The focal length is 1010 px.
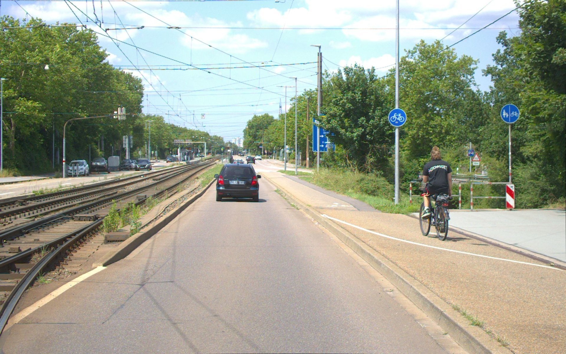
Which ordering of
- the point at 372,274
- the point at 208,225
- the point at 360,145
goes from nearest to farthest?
the point at 372,274 → the point at 208,225 → the point at 360,145

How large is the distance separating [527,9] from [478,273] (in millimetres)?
17198

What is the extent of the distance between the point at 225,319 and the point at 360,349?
1.77 metres

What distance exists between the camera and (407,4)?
111 feet

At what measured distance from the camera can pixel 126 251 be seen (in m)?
16.3

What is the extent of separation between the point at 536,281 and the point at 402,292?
6.12 feet

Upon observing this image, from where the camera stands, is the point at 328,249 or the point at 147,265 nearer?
the point at 147,265

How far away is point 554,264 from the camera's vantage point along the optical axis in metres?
15.6

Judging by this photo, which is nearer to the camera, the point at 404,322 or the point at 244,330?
the point at 244,330

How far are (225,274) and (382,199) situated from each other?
22.5m

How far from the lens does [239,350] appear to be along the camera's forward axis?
26.4 feet

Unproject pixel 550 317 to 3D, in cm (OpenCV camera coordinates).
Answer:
(251, 133, 941)

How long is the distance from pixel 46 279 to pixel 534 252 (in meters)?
8.83

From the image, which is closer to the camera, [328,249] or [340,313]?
[340,313]

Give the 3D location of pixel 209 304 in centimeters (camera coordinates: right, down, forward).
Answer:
(-75, 137, 1064)

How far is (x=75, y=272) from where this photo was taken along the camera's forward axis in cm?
1408

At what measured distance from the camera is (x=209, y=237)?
67.8ft

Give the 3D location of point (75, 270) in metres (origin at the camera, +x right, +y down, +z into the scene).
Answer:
(-2.93, 1.37, 14.40)

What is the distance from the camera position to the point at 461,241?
19.3 m

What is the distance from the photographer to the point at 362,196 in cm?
3933

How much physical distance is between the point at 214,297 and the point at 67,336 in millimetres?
2903

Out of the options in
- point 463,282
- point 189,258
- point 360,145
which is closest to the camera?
point 463,282

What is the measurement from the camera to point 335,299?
37.3 ft
